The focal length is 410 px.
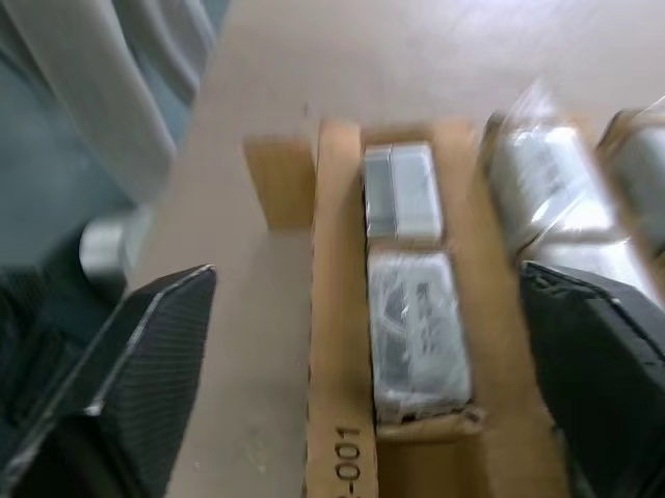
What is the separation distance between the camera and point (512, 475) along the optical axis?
3.62 inches

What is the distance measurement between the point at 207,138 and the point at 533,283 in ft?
0.598

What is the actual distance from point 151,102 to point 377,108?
745 mm

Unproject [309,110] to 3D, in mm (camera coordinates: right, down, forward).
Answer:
(-10, -75, 223)

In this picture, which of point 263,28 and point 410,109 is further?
point 263,28

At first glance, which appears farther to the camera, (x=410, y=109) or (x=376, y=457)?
(x=410, y=109)

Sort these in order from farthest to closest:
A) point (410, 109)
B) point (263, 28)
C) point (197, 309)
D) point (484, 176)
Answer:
point (263, 28)
point (410, 109)
point (484, 176)
point (197, 309)

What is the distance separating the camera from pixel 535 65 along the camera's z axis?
223 millimetres

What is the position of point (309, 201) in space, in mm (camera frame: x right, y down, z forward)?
(-7, -18, 166)

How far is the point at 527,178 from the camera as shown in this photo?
0.420ft

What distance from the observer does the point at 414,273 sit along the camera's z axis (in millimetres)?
111

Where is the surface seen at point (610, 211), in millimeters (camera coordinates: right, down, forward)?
(82, -11, 119)

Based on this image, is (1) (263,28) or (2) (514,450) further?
(1) (263,28)

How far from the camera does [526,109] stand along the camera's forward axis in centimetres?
14.2

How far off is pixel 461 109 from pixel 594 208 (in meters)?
0.109

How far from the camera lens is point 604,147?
0.148m

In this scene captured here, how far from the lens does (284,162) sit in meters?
0.152

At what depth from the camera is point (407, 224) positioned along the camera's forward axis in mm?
125

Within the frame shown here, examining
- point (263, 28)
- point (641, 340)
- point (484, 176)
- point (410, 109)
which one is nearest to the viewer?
point (641, 340)

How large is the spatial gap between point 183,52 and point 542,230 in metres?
0.960

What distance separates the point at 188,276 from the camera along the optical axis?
3.50 inches

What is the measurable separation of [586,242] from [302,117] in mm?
153

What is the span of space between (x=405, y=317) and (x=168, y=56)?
0.958 m
